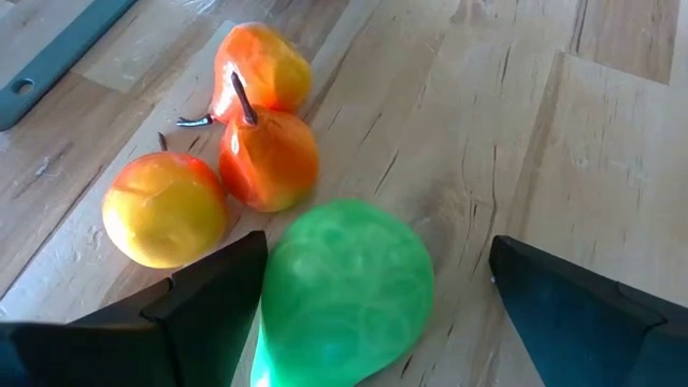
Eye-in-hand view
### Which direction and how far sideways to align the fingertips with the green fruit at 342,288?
1.1 centimeters to the left

